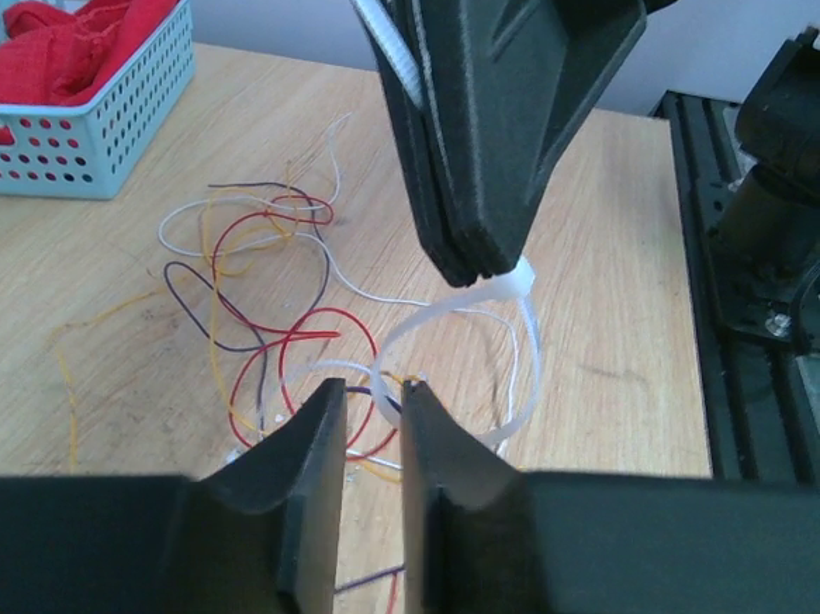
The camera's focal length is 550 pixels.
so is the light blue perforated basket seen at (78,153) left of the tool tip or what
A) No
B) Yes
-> B
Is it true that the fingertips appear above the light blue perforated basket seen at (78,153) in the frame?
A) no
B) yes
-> A
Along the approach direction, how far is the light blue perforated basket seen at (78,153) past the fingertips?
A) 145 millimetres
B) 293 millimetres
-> B
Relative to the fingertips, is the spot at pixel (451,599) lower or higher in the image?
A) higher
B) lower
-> B
